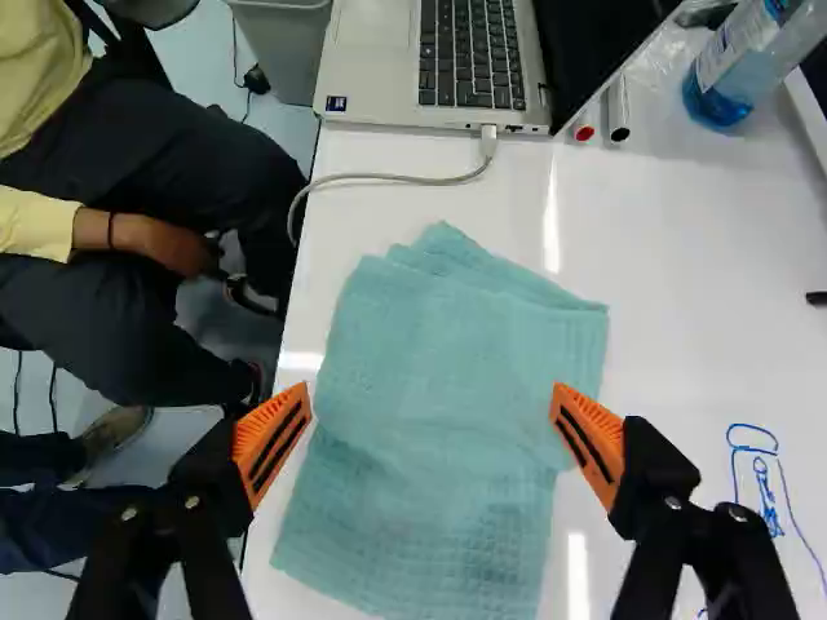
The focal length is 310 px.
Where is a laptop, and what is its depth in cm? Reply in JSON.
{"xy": [514, 65], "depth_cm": 30.9}
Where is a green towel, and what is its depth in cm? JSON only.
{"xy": [418, 517], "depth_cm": 17.7}
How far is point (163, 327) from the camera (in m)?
0.477
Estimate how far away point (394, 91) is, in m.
0.292
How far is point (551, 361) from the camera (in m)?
0.211
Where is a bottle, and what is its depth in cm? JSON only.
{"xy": [733, 91], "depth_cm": 28.6}
